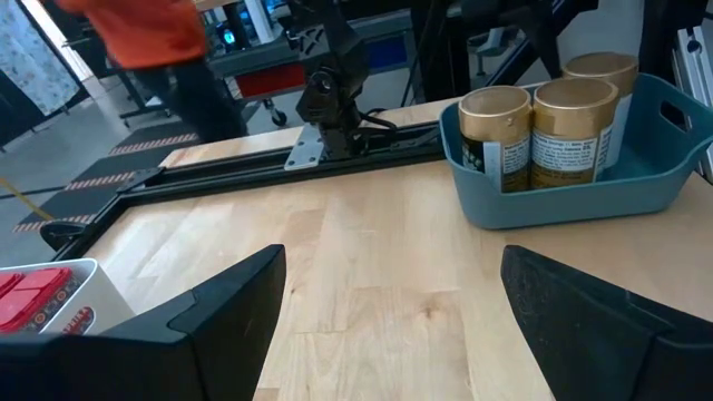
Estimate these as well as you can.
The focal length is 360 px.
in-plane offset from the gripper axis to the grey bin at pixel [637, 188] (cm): 21.5 to the right and 3.2 down
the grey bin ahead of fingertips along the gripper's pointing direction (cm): 18.1
